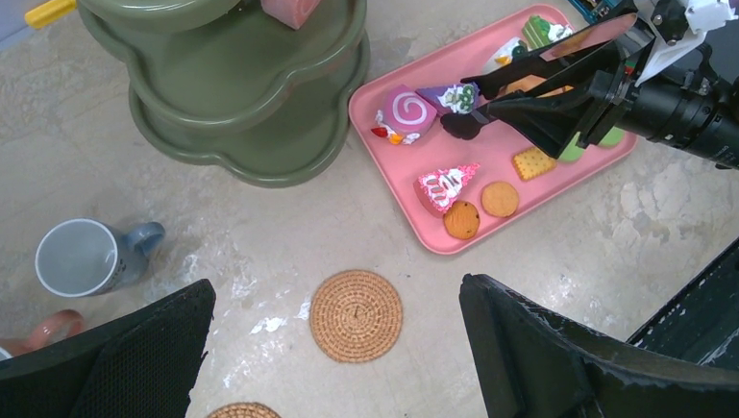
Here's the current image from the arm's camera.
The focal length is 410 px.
camera to the surface at (373, 244) distance pls
Report lengths in millimetres. Roughly is fine.
=> From the look of it, the surface at (373, 244) is 463 mm from the camera.
Guess how far the surface at (50, 51) is from the lens. Report lengths in millimetres. Roughly is fine.
=> Along the camera's viewing axis, the surface at (50, 51) is 478 mm out.
What is the true 3D distance from the surface at (373, 244) to the surface at (297, 282) in millimetres? Roughly is fine.
=> The segment joining the surface at (373, 244) and the surface at (297, 282) has a length of 93 mm.
what's the real distance the surface at (405, 115) to the surface at (290, 238)
Report lengths in millimetres. Roughly is fine.
=> Between the surface at (405, 115) and the surface at (290, 238), the distance is 185 mm.
How far from the surface at (50, 51) is the surface at (384, 206) in millimetres? Roughly is fine.
=> Measured point to point, the surface at (384, 206) and the surface at (50, 51) are 432 mm apart.
